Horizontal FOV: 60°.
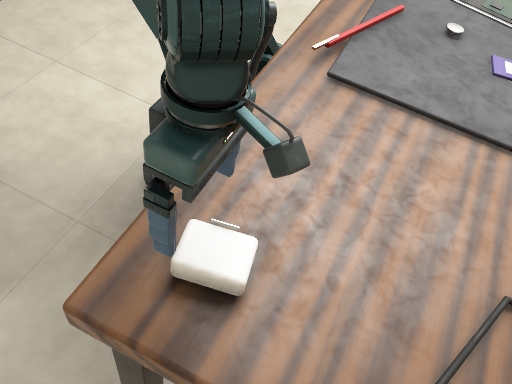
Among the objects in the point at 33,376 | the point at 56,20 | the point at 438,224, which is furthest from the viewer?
the point at 56,20

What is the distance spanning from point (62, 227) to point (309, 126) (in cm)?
98.4

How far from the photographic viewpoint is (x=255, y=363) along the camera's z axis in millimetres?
474

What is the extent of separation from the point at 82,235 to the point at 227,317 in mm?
1018

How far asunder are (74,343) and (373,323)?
935 millimetres

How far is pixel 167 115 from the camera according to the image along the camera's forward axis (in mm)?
346

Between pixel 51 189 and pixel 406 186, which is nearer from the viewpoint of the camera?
pixel 406 186

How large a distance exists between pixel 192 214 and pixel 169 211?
0.228 m

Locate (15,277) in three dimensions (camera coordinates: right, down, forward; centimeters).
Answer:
(-68.7, 24.4, 126.6)

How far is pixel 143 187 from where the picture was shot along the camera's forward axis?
1.537m

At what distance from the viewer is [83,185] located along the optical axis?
1.503m

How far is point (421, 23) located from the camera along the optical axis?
0.987m

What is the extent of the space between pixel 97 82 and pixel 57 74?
16.6 cm

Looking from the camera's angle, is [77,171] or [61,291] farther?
[77,171]

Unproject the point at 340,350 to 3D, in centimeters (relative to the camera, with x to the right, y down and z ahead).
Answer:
(9.5, 17.8, 49.8)

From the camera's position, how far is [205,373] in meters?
0.460

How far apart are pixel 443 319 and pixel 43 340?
1.037 meters

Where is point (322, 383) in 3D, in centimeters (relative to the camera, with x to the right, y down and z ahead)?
(7.1, 20.4, 47.2)

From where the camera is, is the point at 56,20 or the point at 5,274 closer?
the point at 5,274

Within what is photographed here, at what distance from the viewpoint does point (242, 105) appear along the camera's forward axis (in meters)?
0.332

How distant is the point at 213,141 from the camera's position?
0.346m

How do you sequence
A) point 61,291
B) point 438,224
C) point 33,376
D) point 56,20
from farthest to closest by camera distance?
point 56,20
point 61,291
point 33,376
point 438,224

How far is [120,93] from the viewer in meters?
1.821
